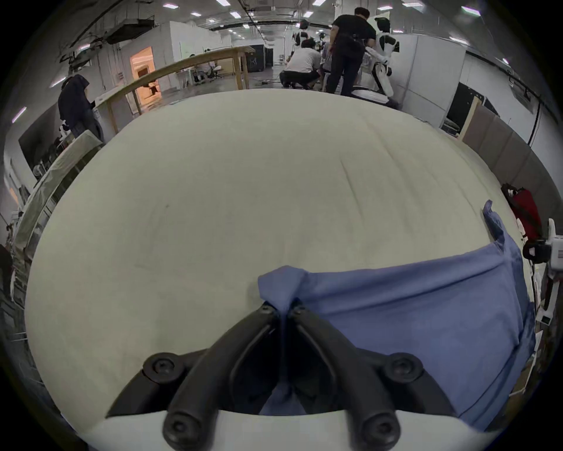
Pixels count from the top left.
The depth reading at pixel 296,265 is 12.9 cm.
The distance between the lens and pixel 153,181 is 19.8 cm.
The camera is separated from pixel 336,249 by 13.7 cm.
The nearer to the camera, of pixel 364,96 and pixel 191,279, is pixel 191,279.
